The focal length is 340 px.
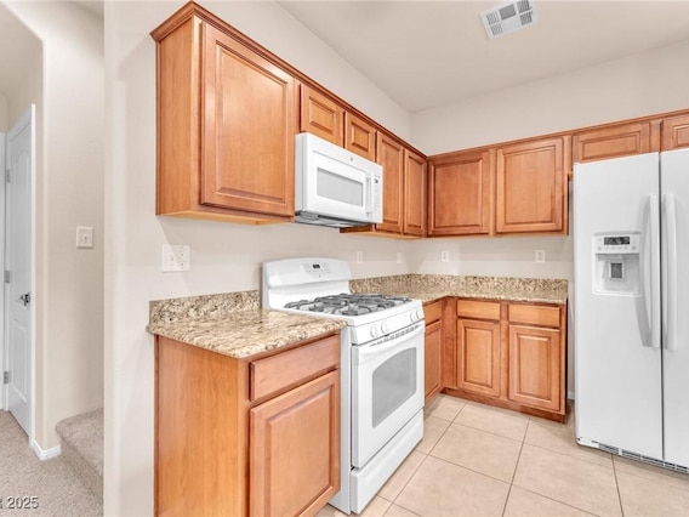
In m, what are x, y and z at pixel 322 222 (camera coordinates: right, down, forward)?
(-0.14, -0.24, 2.23)

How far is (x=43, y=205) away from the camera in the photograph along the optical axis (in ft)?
6.89

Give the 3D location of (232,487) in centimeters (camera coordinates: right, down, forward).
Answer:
(-39, 79, 118)

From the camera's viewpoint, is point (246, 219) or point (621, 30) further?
point (621, 30)

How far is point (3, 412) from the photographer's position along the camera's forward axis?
9.13ft

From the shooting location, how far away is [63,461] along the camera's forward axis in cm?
207

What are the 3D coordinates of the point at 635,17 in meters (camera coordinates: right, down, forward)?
(1.92, -1.59, 2.15)

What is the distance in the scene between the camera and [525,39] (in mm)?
2387

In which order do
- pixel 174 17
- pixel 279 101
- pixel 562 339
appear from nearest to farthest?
pixel 174 17, pixel 279 101, pixel 562 339

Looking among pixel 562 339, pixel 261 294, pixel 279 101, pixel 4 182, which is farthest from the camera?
pixel 4 182

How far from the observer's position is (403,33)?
2383 mm

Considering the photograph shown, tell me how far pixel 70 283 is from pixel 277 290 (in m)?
1.32

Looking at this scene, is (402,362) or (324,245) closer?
(402,362)

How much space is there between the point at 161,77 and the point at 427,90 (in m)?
2.43

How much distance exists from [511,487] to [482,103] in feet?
10.2

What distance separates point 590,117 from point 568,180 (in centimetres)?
67

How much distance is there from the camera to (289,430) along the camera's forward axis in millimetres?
1319

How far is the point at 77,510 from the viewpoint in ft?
5.53

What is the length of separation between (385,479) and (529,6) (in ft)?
9.64

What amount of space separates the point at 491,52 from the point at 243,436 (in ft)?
9.81

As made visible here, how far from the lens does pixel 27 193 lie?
2.42 m

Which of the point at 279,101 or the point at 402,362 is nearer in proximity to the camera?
the point at 279,101

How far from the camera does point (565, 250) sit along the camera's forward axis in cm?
277
